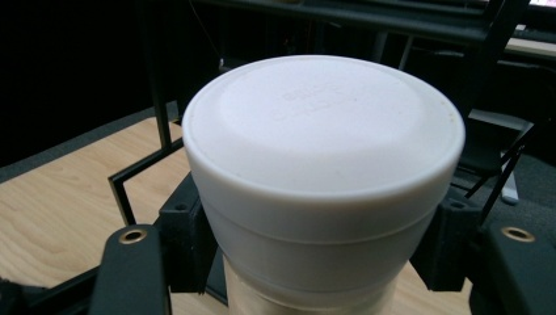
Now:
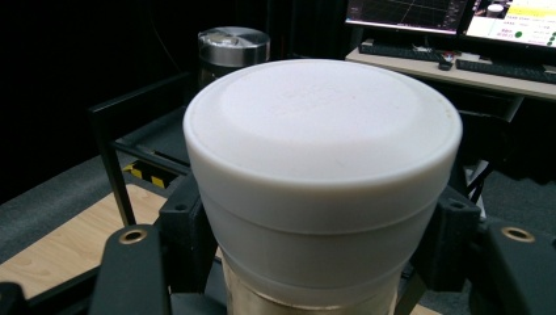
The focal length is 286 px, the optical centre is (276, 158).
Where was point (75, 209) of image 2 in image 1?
hidden
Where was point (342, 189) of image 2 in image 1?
moved
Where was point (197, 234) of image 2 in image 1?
on the gripper
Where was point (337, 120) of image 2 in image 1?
moved
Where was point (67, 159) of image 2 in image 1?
[97, 119]
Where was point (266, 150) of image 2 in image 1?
moved
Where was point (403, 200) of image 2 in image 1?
on the gripper
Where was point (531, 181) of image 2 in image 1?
out of view
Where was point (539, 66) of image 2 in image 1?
out of view
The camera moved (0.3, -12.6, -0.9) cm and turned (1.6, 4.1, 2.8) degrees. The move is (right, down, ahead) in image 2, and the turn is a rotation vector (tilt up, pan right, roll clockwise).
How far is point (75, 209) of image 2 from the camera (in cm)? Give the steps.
Same point in image 1: hidden, so can't triangulate
Estimated depth ≈ 139.3 cm
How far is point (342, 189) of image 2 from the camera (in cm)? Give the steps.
Same point in image 1: it moved, so can't triangulate
Estimated depth ≈ 4.9 cm
